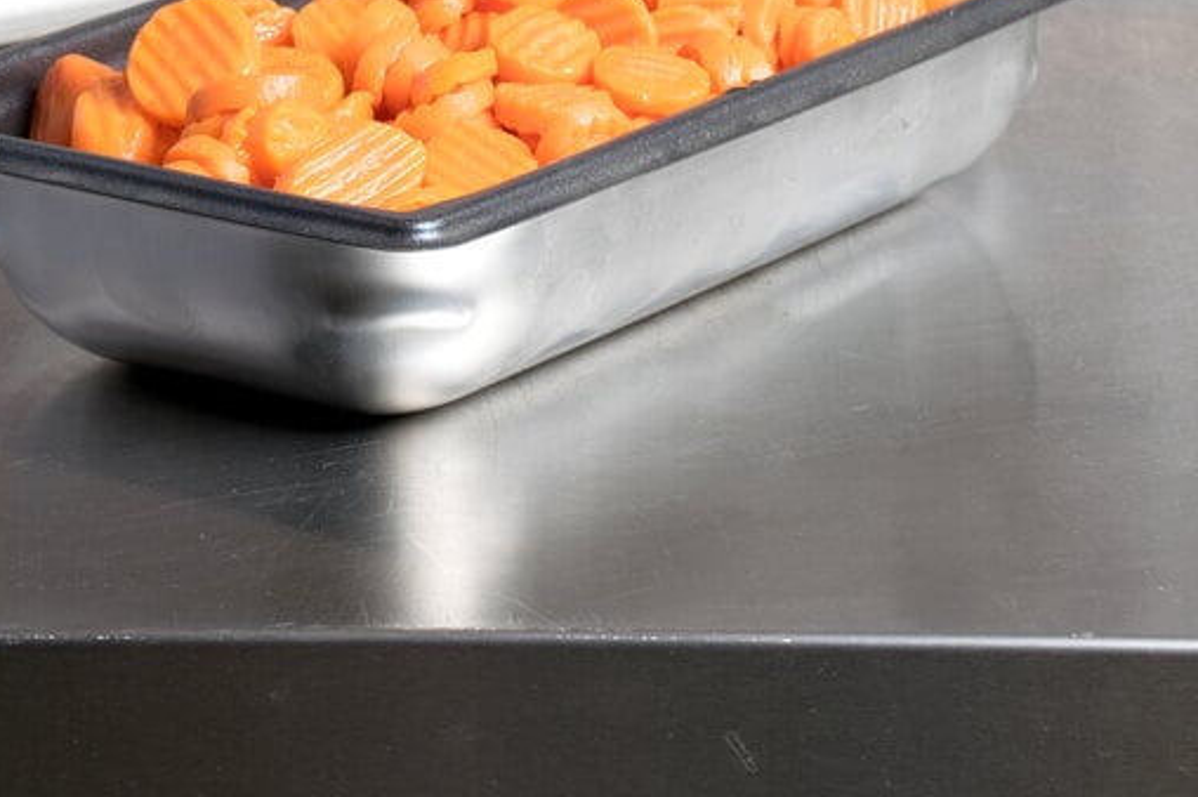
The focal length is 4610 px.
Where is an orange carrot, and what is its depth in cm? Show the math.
Position in the image: (359, 166)
Edge pixels: (274, 180), (425, 159)
Apparent span = √((425 - 274)² + (180 - 159)²) = 152 px
Physical span ≈ 3.6 cm
Distance = focal length × physical span / apparent span = 4610 × 3.6 / 152 = 109.2 cm
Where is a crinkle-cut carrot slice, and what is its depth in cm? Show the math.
Position in the image: (272, 83)
Edge pixels: (187, 104), (338, 69)
Apparent span = √((338 - 187)² + (104 - 69)²) = 155 px
Physical span ≈ 3.8 cm
Distance = focal length × physical span / apparent span = 4610 × 3.8 / 155 = 113.0 cm
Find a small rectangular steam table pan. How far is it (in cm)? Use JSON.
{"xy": [496, 239], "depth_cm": 106.6}
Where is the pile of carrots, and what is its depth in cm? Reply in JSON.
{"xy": [512, 41], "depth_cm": 115.4}
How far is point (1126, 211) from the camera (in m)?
1.250
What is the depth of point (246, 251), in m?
1.070
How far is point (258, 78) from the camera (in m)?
1.131
